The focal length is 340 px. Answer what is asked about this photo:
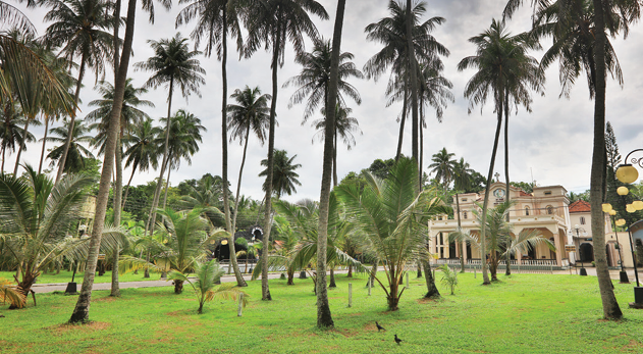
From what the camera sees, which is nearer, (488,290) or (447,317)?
(447,317)

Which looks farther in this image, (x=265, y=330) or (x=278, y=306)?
(x=278, y=306)

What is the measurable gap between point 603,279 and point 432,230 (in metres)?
34.2

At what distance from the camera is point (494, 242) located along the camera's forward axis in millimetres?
20828

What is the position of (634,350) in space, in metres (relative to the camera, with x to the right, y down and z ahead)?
(5.41, 2.99, 5.88)

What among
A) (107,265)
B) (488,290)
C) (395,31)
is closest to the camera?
(488,290)

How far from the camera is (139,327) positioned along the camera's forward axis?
8.30 meters

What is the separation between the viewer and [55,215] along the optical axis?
10711 millimetres

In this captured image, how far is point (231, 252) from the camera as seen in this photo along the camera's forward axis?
1825 cm

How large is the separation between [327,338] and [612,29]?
11395 millimetres

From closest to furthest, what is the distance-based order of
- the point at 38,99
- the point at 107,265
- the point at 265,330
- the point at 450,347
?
1. the point at 38,99
2. the point at 450,347
3. the point at 265,330
4. the point at 107,265

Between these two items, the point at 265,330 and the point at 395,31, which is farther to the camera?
the point at 395,31

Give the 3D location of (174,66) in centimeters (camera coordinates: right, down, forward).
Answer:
(-975, -732, 2261)

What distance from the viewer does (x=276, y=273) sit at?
31.8 meters

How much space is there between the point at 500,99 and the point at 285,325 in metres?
17.3

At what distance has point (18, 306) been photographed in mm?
9992

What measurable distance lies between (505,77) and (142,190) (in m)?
50.0

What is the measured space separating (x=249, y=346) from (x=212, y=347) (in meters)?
0.69

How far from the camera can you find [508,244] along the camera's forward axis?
22.0m

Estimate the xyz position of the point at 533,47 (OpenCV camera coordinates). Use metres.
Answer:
(10.29, -6.28, 16.52)

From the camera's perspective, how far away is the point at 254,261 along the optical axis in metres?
46.6

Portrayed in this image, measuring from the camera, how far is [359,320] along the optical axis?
8.94 meters

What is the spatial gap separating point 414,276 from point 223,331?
65.1ft
